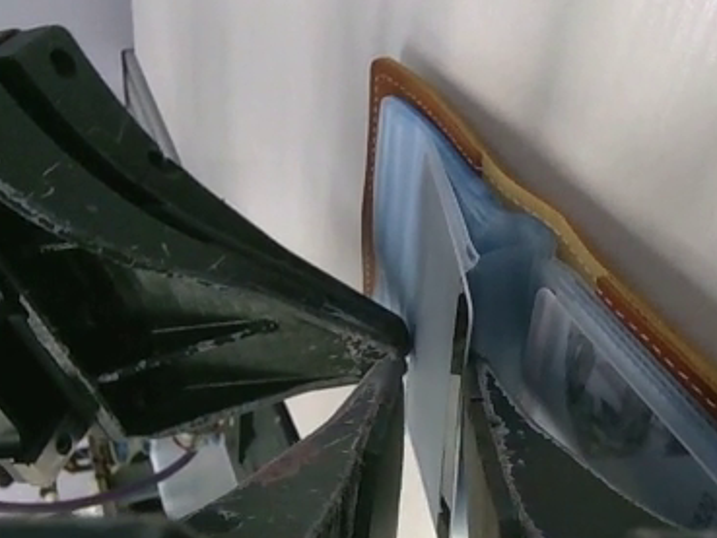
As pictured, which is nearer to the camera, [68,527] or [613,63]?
[68,527]

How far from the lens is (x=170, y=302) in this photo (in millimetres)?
200

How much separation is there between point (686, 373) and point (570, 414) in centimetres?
2.7

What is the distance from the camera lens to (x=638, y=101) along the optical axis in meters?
0.123

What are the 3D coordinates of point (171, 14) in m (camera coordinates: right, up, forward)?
(-0.113, 0.156, 0.484)

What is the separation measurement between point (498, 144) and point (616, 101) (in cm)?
4.0

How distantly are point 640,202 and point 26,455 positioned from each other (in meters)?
0.162

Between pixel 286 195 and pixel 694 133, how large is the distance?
0.726 ft

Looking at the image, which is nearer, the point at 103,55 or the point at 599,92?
the point at 599,92

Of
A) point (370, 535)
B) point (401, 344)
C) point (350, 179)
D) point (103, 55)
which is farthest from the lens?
point (103, 55)

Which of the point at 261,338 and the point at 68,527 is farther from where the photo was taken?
the point at 261,338

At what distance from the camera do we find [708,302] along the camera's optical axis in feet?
0.377

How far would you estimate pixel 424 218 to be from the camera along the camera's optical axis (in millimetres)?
174

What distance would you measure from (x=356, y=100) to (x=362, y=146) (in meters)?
0.014

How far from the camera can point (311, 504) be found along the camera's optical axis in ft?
0.263

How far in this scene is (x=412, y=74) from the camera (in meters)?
0.189

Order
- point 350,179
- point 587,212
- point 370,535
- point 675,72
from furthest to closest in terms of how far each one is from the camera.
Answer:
point 350,179
point 587,212
point 675,72
point 370,535

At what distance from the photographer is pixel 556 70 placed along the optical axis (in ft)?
0.466

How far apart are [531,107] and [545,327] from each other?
0.045 meters

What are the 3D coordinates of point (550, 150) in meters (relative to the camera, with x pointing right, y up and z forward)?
(0.038, 0.024, 0.148)

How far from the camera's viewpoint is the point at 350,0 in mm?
228

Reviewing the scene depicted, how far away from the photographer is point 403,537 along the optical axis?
0.258 meters

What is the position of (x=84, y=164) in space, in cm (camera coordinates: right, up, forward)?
(-6.5, 2.5, 19.2)
